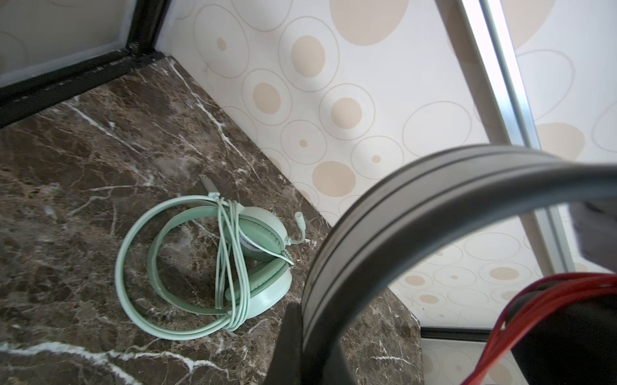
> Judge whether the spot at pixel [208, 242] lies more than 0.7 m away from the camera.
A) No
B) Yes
A) No
